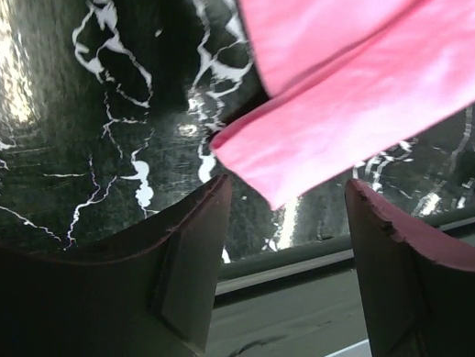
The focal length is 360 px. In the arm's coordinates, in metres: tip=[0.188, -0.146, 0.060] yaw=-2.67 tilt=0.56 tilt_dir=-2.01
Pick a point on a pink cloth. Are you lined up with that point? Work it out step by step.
Pink cloth: at (387, 21)
Going straight down, the gripper lands at: (250, 138)
Error right in the picture ≈ 0.078 m
Error up in the picture ≈ 0.051 m
Picture right, in the arm's axes = (cos(yaw), sin(yaw)) = (cos(-2.67), sin(-2.67)) = (-0.891, -0.454)
Picture up, in the arm's axes = (-sin(yaw), cos(yaw)) = (0.454, -0.891)
Move = error right × picture right + error up × picture up = 0.078 × (-0.891, -0.454) + 0.051 × (0.454, -0.891) = (-0.046, -0.081) m
Goal = tip + move = (0.188, -0.146) + (-0.046, -0.081) = (0.142, -0.227) m
Length of the move = √((-0.046)² + (-0.081)²) = 0.093 m
Lined up (within 0.02 m)? 0.093 ≥ 0.02, so no
